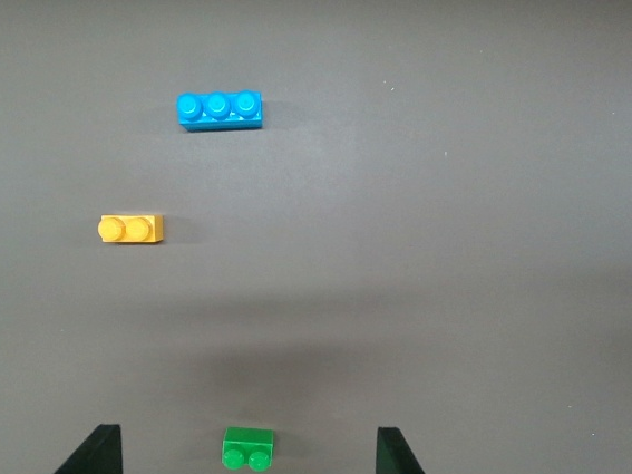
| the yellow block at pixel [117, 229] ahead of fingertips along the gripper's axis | 334 mm |
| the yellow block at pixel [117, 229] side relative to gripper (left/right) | left |
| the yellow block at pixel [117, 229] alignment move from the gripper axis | 174 mm left, 83 mm up |
